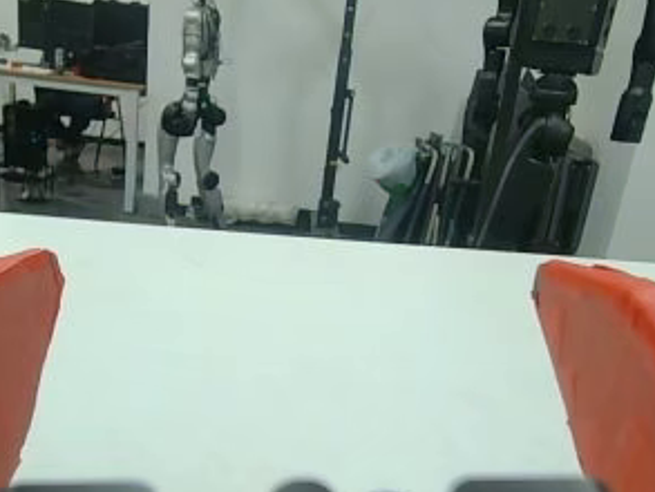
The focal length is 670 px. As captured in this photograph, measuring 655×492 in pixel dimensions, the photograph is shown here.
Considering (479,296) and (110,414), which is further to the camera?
(479,296)

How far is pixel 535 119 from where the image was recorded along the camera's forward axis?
1893 mm

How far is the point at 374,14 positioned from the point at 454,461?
288.1cm

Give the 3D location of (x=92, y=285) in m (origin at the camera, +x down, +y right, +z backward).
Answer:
(0.026, -0.159, -0.451)

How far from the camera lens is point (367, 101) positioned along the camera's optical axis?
3037mm

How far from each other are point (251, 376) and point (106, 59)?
3076 mm

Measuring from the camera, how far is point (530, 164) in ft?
6.376

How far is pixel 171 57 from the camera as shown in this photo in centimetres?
291.3

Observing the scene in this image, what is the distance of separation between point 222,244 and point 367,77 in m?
2.521

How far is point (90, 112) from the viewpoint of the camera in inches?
125.75

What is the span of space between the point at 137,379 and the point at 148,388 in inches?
0.52

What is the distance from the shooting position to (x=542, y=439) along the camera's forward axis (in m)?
0.314

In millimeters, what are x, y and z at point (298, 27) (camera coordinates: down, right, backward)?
(-890, -123, -2921)

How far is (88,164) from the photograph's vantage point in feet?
10.951

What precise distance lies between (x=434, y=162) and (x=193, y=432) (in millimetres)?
2171

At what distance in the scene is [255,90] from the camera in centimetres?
297.6

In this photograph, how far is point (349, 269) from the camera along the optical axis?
1.952ft

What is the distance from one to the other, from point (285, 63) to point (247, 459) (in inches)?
111.26

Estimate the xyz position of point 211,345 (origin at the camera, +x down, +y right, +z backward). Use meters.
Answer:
(0.056, -0.066, -0.375)
